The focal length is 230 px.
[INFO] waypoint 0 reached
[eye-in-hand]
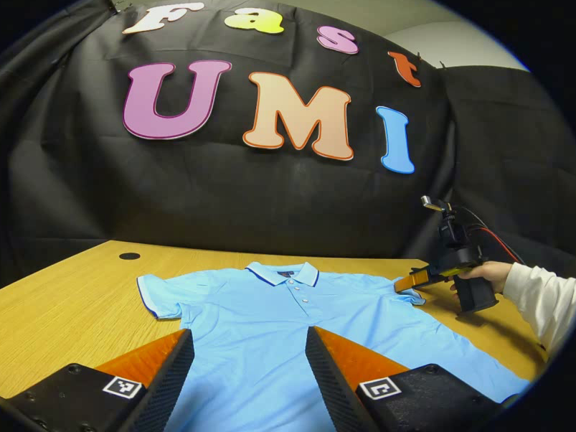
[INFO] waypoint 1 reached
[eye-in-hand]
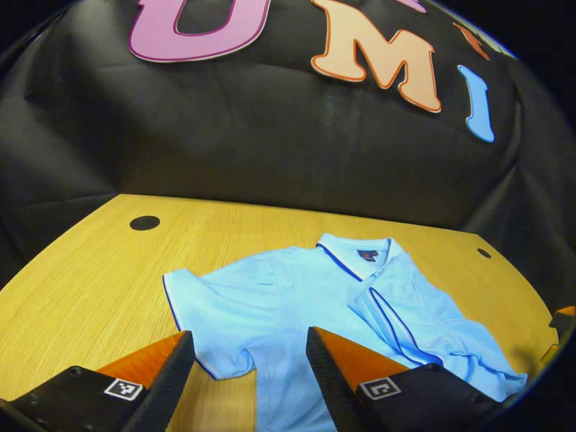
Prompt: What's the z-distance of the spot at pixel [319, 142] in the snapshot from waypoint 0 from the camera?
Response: around 24.8 inches

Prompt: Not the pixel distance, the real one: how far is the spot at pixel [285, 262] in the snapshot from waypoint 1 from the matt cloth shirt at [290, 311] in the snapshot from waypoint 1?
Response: around 3.5 inches

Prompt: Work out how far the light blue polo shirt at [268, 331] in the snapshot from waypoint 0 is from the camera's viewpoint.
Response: around 9.6 inches

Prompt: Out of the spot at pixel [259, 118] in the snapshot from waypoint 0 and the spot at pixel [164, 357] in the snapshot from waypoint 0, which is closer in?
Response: the spot at pixel [164, 357] in the snapshot from waypoint 0

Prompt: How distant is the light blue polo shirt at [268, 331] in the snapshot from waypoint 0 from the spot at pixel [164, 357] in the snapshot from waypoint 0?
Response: around 7.2 inches

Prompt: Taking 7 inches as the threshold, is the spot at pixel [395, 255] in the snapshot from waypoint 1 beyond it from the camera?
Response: yes

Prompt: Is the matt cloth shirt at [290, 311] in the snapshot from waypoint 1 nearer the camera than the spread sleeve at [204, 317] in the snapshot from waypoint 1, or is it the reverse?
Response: the spread sleeve

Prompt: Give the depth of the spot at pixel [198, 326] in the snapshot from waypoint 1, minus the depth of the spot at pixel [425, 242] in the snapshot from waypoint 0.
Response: -23.0 inches

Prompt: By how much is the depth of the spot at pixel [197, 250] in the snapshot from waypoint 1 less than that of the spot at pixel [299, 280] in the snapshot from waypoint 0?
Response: 5.9 inches

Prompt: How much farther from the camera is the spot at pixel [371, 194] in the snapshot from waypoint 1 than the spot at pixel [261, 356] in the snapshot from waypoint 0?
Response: 11.6 inches

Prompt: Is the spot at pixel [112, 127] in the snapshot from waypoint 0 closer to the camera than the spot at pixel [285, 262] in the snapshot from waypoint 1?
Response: no

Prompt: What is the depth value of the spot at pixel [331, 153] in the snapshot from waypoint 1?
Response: around 17.1 inches

